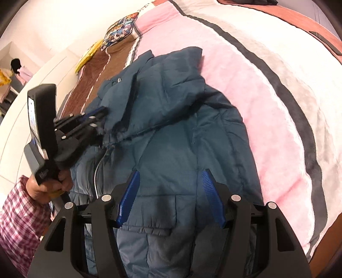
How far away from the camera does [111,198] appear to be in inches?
2.75

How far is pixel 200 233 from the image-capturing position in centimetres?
12.8

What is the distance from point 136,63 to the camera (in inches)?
15.21

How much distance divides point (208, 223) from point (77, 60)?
1.816m

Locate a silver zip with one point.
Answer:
(95, 179)

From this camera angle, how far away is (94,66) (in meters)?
0.894

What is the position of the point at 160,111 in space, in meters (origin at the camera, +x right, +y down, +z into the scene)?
(-0.016, -0.046, 0.207)

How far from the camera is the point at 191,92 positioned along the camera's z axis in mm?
198

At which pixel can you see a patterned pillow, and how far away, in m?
[120, 32], 0.772 m

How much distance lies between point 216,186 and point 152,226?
122 millimetres

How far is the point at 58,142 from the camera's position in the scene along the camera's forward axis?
0.120m

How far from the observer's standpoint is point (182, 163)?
0.559 feet

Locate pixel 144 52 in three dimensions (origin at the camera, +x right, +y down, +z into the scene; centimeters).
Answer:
(-12.7, -42.1, 52.1)

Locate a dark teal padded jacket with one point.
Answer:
(171, 132)

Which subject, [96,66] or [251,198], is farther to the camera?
[96,66]

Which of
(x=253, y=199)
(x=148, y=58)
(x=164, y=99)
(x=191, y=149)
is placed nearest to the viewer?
(x=253, y=199)

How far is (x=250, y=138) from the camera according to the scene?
0.172m

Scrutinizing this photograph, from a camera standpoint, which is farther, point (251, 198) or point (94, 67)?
point (94, 67)

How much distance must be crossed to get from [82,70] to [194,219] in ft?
4.524

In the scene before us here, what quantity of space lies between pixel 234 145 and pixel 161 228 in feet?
0.467
